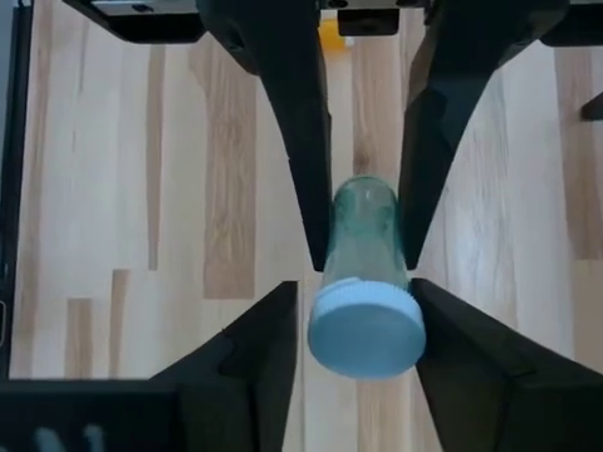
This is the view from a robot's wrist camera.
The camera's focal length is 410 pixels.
> How far off is the spot at pixel (523, 220) from whoever took this picture? Roughly is fine.
33cm.
> Estimate how far from the lens the spot at pixel (358, 50) is. Roughly is fine.
36cm.
> Does the camera see the spot at pixel (467, 358) at a greater distance than the spot at pixel (400, 252)?
No.
> What distance separates the spot at pixel (101, 288) from the camera? Roughly is fine.
38cm.
